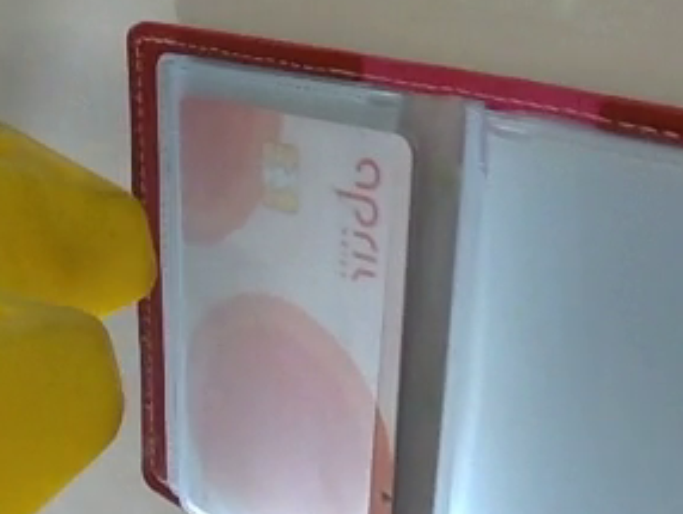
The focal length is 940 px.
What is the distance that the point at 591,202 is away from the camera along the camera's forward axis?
0.378 feet

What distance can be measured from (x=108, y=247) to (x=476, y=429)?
0.060 meters

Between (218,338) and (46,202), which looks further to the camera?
(218,338)

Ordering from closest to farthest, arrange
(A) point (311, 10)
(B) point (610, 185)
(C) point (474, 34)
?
1. (B) point (610, 185)
2. (C) point (474, 34)
3. (A) point (311, 10)

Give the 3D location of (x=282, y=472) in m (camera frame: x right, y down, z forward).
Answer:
(-0.011, 0.039, 0.167)

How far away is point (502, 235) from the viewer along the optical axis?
12.2cm

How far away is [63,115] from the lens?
220 mm

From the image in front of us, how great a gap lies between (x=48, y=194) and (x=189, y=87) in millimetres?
44

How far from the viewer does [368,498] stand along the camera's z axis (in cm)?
15.3

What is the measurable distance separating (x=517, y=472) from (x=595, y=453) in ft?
0.044

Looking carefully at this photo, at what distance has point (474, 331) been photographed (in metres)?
0.132

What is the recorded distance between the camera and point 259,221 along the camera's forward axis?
0.159 meters

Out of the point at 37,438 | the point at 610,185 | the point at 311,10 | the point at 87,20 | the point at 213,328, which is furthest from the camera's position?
the point at 87,20

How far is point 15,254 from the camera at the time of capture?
0.137 m

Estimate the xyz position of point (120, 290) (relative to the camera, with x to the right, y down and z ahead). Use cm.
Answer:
(-3.3, 0.5, 14.1)

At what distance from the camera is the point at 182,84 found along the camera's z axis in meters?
0.174

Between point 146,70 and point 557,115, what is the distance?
9.2 cm

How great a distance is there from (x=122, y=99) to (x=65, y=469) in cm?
11.9

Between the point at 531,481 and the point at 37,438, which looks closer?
the point at 37,438

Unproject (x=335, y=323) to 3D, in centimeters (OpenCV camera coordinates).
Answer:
(-0.1, 1.1, 15.1)

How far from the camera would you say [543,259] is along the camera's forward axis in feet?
0.396

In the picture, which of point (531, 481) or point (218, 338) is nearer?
point (531, 481)
